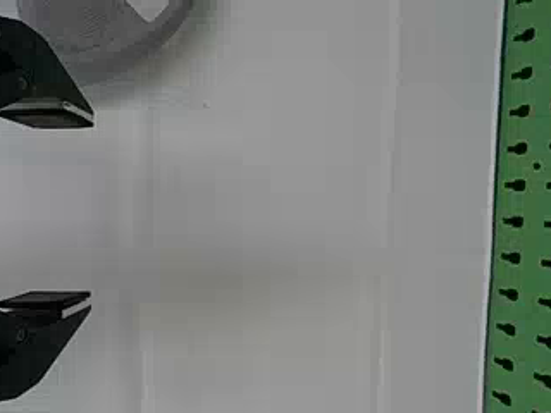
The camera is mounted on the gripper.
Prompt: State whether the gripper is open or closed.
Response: The gripper is open.

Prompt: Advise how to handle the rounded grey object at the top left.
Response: Grip its rim gently.

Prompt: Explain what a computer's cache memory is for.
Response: It keeps frequently used data close to the processor so it can be reached faster.

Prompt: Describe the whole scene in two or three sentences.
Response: A pale, smooth surface with faint raised lines fills most of the view, with two dark gripper fingers at the left edge. A rounded grey object with a textured surface is partly visible at the top left. Along the right side is a green panel with rows of dark keyhole-shaped slots.

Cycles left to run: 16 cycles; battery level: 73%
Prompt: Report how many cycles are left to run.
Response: 16 cycles

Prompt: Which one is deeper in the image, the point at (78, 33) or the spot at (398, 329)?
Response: the spot at (398, 329)

